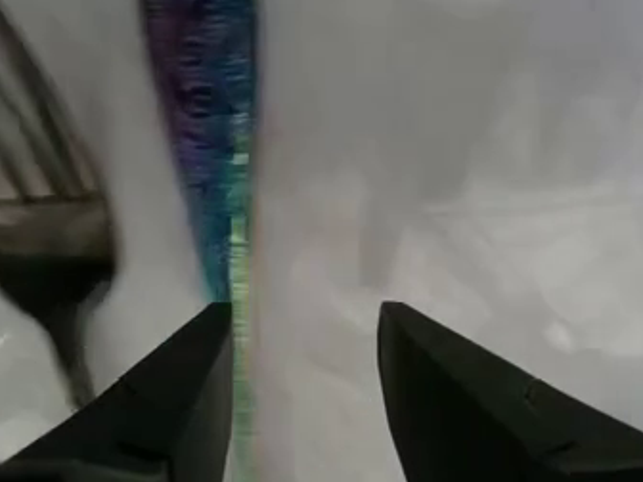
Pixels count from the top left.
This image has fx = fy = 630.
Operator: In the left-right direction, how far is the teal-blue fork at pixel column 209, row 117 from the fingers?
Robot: Left by 1.9 centimetres
